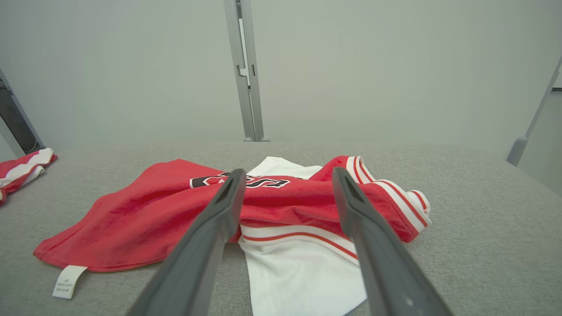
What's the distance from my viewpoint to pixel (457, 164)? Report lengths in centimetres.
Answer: 37.0cm.
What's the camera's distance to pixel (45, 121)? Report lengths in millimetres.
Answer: 894mm.
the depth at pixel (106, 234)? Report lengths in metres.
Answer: 0.239m.
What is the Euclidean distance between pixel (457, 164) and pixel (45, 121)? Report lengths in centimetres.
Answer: 144.5cm.
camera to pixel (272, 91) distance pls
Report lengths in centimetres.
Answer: 75.5cm.
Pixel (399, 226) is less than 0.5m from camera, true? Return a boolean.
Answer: True
